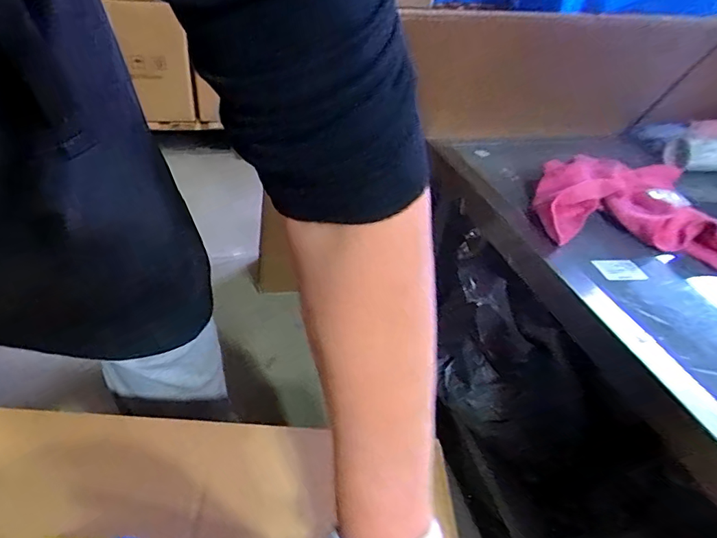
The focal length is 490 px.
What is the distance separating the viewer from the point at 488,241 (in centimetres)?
56.2

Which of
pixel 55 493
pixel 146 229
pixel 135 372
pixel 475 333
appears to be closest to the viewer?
pixel 55 493

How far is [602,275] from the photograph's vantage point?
47.9 centimetres

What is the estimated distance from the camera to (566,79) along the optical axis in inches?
12.98

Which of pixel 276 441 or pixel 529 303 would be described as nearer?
pixel 276 441

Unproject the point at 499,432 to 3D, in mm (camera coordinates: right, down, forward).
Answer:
(178, 210, 644)

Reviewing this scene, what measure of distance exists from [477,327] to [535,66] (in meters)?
0.322

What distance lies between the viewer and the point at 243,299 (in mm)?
1106

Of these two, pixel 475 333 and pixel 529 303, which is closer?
pixel 529 303

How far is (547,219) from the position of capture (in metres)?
0.519

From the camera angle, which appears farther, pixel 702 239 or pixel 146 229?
pixel 702 239

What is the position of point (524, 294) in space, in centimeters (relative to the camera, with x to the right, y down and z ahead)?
(16.9, 2.7, 51.9)

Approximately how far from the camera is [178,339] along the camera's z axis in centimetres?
49.8

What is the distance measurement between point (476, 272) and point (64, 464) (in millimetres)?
458

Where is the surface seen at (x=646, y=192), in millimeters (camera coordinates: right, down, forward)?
(315, -84, 568)

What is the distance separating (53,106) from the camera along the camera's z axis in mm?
340

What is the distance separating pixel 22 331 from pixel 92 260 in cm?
13.2

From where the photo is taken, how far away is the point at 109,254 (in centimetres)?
39.1

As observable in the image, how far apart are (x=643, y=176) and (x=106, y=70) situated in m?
0.560

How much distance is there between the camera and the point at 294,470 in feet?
1.226

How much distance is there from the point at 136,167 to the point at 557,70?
341mm

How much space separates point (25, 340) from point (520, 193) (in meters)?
0.552

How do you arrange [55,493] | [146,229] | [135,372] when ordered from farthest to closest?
[135,372] → [146,229] → [55,493]
